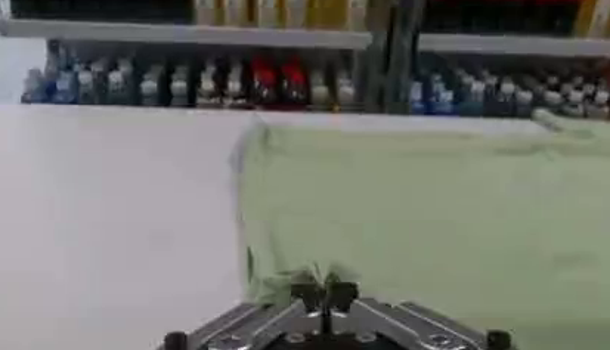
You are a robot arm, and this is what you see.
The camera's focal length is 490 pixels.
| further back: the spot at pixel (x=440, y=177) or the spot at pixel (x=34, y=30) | spot at pixel (x=34, y=30) |
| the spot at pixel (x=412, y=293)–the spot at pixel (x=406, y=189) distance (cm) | 13 |
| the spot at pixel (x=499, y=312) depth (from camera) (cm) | 28 |
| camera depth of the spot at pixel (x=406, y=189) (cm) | 40 |
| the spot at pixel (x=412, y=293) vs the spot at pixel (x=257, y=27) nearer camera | spot at pixel (x=412, y=293) |
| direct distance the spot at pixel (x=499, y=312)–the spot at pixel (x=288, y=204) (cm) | 16 |
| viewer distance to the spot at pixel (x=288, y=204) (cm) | 37 |
